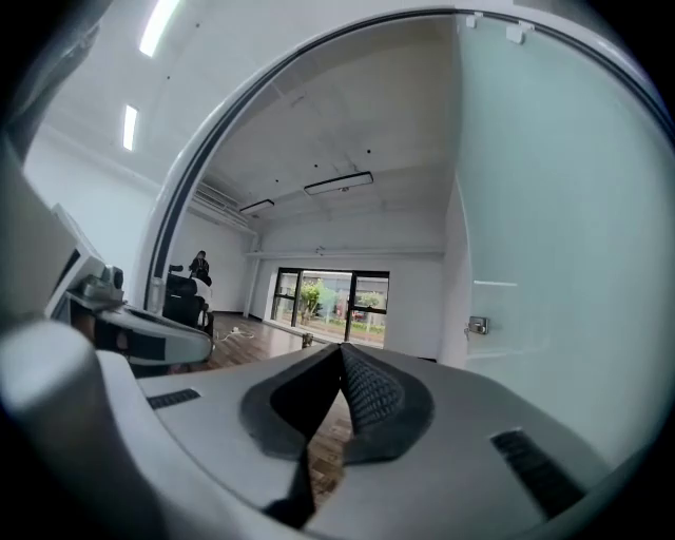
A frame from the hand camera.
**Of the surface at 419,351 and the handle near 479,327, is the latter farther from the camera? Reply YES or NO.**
NO

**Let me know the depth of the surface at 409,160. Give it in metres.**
About 2.157 metres

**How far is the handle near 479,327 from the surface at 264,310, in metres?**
About 5.063 metres

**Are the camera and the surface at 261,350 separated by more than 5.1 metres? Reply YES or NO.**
NO

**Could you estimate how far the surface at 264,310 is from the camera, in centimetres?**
About 454.6 centimetres

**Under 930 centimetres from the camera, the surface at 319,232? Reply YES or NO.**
YES

